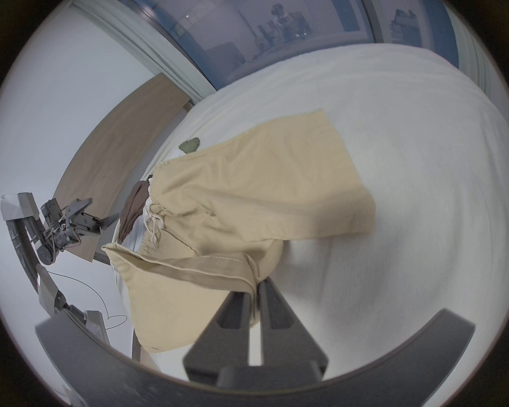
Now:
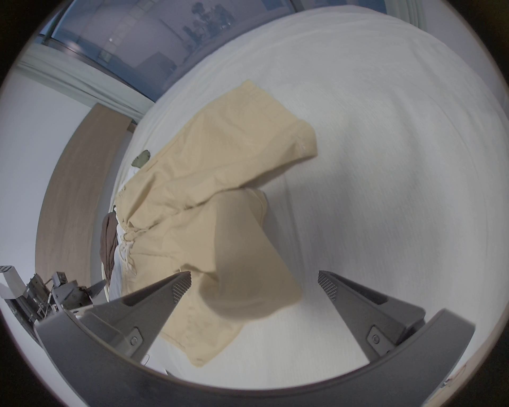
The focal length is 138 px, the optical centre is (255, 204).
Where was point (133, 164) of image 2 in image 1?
[180, 146]
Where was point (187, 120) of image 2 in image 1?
[247, 127]
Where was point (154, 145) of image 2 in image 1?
[206, 136]
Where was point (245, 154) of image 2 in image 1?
[300, 196]
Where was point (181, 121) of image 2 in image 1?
[240, 125]
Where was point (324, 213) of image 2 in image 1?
[352, 291]
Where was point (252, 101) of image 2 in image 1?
[321, 138]
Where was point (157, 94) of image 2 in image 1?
[220, 83]
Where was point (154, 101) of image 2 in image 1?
[216, 89]
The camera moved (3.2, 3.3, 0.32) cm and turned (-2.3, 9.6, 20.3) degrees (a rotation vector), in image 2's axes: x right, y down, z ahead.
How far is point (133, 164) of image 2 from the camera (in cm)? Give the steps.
Match in image 1: (180, 146)
Lens distortion: too large to triangulate
Depth ≈ 35.5 cm
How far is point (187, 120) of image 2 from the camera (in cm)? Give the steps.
Match in image 1: (247, 127)
Lens distortion: too large to triangulate
Depth ≈ 28.7 cm
